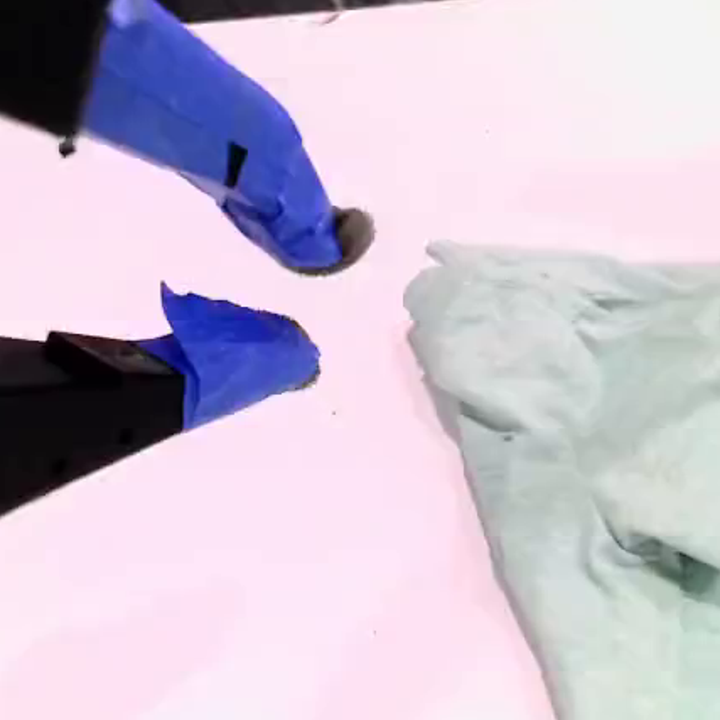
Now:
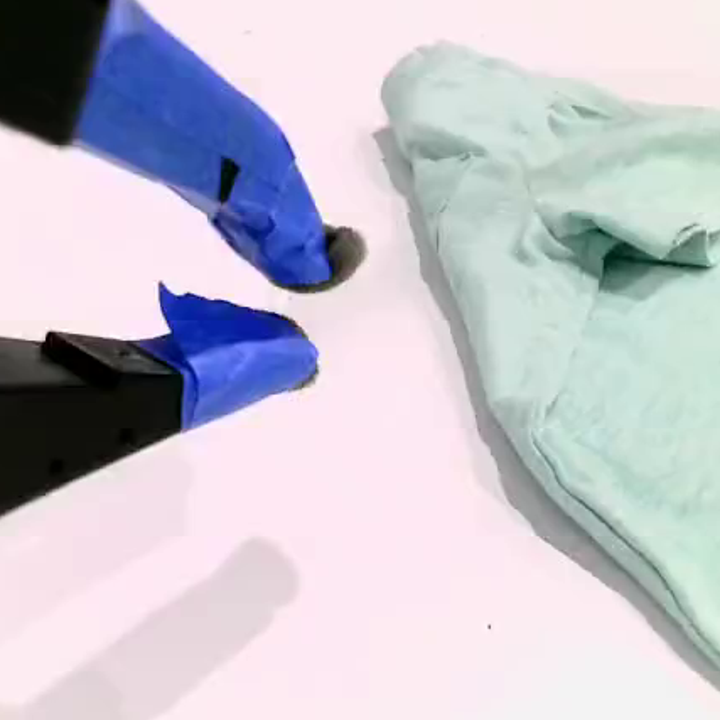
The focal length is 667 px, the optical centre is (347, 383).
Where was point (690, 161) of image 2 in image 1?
out of view
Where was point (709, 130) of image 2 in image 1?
out of view
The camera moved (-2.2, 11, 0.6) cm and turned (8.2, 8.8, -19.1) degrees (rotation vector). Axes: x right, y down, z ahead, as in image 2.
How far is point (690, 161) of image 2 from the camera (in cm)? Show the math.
Match in image 1: out of view, so can't triangulate
Depth by eye ≈ 16.1 cm
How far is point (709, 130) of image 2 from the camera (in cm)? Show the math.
Match in image 1: out of view, so can't triangulate
Depth by eye ≈ 16.2 cm
